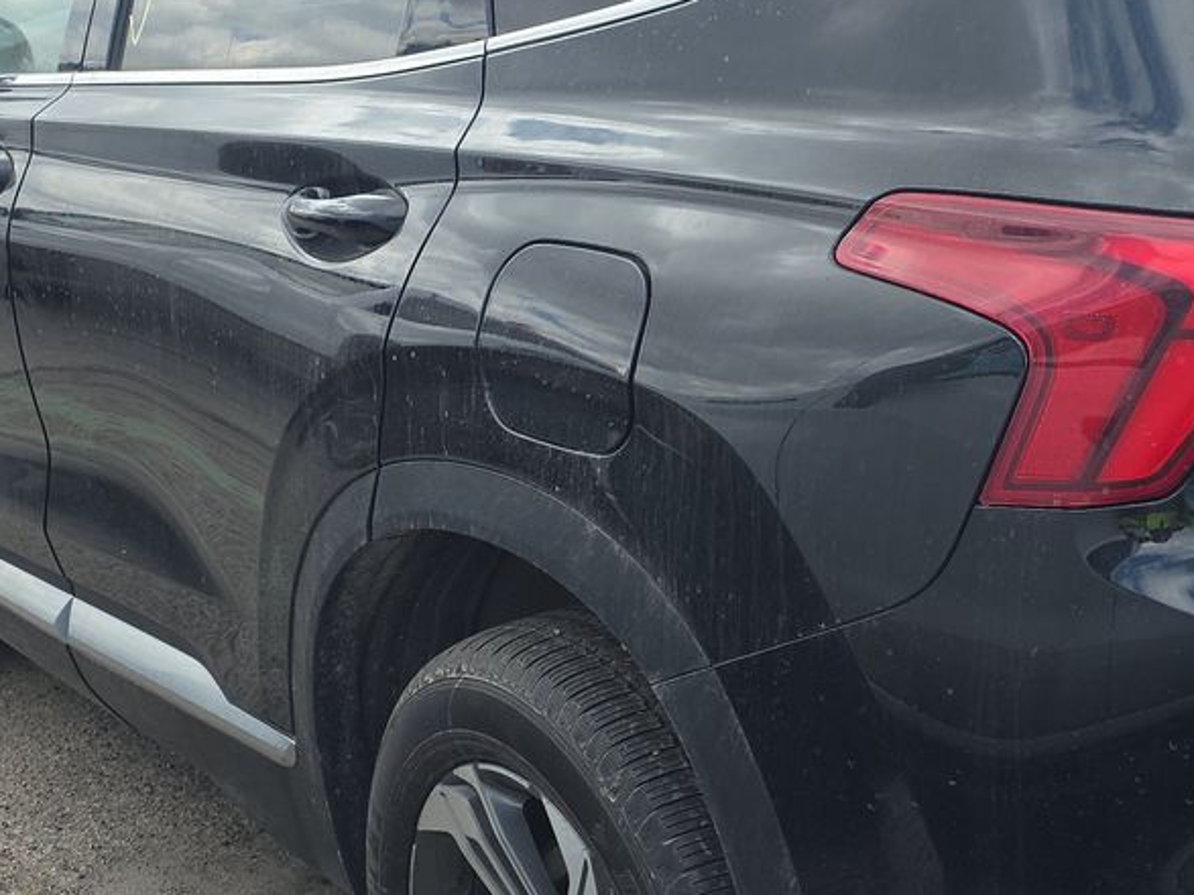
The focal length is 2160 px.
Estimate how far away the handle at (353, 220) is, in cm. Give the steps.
Edges: (283, 217), (406, 220)
True size ≈ 11.6 cm
Size in the image = √((406 − 283)² + (220 − 217)²) = 123 px
Distance from the camera = focal length × true size / size in the image = 2160 × 11.6 / 123 = 203.7 cm
